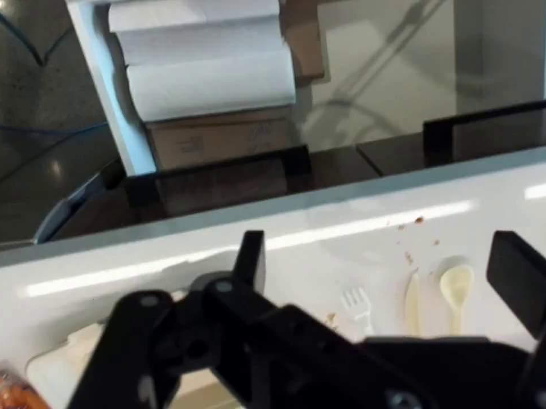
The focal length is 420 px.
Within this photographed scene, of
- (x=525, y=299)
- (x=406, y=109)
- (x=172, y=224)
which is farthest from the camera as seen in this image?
(x=406, y=109)

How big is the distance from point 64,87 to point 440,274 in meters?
1.171

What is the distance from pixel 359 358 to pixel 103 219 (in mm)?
468

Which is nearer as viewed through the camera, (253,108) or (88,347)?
(88,347)

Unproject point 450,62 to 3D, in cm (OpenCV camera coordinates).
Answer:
(37.5, -30.0, 86.1)

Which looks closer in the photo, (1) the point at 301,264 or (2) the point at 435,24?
(1) the point at 301,264

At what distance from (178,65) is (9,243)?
0.347 metres

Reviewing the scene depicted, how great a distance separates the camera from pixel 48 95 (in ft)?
4.005

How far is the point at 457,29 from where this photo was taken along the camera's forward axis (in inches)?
33.16

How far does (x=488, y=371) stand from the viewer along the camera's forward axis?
0.276 feet

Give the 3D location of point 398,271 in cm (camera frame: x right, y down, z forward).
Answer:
(12.7, 6.8, 41.6)

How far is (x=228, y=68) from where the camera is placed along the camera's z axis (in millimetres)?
656

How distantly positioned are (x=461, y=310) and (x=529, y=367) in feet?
1.323

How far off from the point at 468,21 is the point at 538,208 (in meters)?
0.576

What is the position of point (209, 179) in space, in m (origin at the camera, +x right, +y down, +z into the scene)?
(-0.078, -0.030, 0.519)

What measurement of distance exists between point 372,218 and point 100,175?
0.447 metres

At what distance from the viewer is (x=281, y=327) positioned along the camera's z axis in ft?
0.297

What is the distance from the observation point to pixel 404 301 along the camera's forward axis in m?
0.430

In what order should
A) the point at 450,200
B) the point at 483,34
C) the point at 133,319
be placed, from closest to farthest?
the point at 133,319 → the point at 450,200 → the point at 483,34

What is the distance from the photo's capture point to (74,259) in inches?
15.81

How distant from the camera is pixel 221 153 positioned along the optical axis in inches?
29.16

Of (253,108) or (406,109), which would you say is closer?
(253,108)

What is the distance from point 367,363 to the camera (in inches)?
2.99
